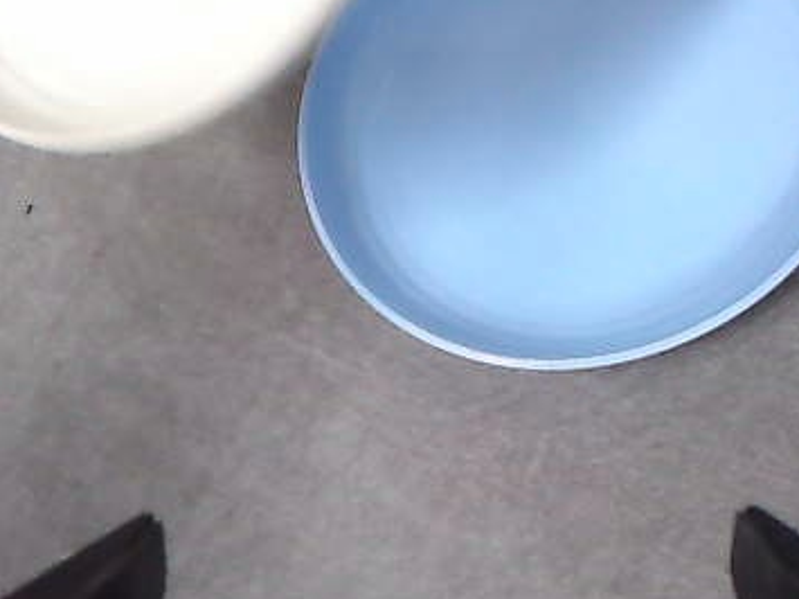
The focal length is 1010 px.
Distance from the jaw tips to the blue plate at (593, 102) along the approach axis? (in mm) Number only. 266
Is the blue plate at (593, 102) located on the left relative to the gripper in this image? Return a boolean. false
